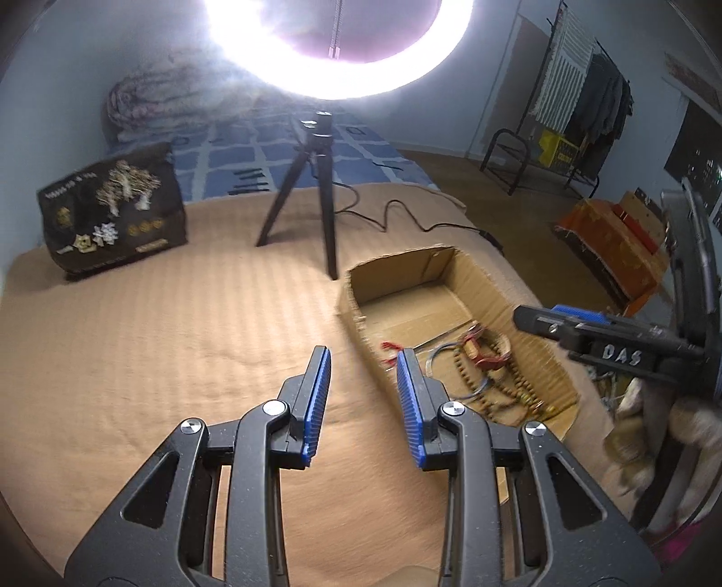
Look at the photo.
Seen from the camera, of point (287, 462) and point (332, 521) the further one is point (332, 521).
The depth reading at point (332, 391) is 25 cm.
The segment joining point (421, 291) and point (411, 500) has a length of 25 cm.
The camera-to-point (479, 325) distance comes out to 30 cm.
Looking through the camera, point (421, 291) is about 35 cm away.
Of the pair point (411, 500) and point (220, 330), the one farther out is point (220, 330).
